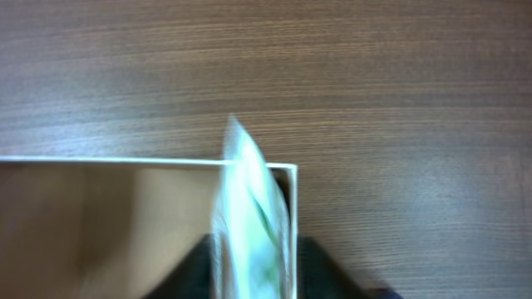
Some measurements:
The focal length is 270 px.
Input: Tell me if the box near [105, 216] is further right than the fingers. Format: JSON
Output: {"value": false}
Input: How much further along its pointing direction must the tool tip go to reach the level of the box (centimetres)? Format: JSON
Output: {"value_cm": 12.2}
